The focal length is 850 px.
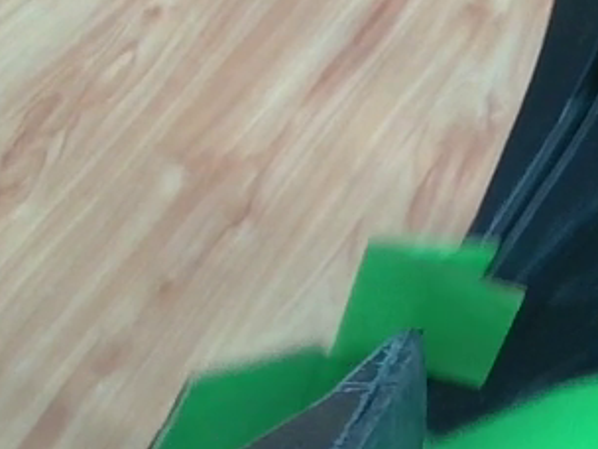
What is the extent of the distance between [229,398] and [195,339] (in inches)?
14.41

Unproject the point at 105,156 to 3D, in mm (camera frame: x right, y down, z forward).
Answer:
(-107, -39, 541)

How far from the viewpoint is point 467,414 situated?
16.2cm

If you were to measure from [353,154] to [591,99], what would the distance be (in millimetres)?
410

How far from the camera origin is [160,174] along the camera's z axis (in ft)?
1.773

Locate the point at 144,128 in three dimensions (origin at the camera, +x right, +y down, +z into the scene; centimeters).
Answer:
(-8.7, -5.7, 55.0)

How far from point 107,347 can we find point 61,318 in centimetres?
2.9

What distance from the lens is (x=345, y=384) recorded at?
0.381ft

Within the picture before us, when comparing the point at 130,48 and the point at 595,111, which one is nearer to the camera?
the point at 595,111

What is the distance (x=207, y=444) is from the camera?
0.144 metres

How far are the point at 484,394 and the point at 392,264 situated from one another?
3.4 centimetres

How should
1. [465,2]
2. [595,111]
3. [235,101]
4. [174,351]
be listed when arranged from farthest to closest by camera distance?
1. [465,2]
2. [235,101]
3. [174,351]
4. [595,111]

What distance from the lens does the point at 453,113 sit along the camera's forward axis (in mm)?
576

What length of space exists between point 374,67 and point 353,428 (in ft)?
1.653

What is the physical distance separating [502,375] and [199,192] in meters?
0.393

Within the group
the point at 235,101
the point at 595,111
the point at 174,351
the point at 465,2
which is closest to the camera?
the point at 595,111

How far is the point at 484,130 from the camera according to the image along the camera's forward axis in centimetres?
57.4

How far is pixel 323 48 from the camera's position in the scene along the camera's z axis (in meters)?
0.586

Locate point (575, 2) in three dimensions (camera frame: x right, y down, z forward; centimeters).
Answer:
(5.0, -4.1, 15.0)

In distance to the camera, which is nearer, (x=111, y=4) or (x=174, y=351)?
(x=174, y=351)

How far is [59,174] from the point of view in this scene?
535mm

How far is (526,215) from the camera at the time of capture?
152 millimetres

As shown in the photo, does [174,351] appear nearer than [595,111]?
No
